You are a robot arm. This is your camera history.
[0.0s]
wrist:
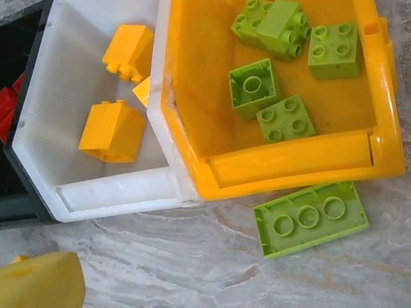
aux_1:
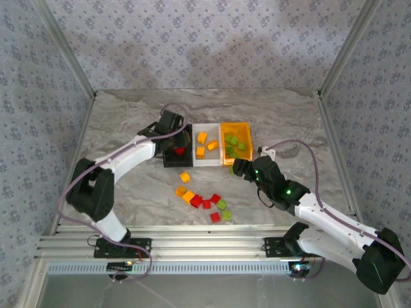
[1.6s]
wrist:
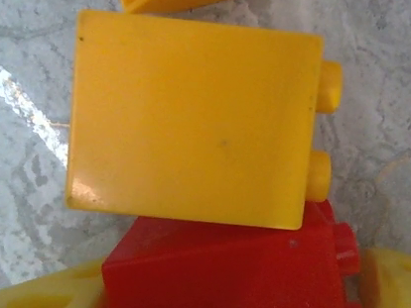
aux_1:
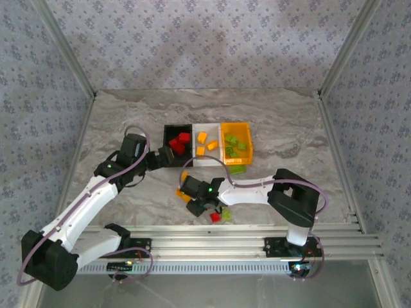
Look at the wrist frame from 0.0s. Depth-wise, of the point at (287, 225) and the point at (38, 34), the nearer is the point at (287, 225).
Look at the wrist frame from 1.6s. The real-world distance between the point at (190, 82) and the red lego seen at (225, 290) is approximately 3.4 cm.
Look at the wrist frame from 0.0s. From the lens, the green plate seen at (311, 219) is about 22.7 cm away.
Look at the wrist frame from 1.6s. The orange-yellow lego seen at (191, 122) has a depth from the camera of 6.1 cm.
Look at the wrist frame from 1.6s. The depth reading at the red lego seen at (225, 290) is 6.5 cm.
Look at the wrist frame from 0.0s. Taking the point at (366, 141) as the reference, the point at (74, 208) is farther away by 9.6 cm.
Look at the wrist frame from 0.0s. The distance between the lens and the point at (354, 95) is 24.4 cm.
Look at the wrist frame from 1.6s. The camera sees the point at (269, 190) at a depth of 6.2 cm.
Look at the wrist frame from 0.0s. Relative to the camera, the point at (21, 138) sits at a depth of 27.4 cm.
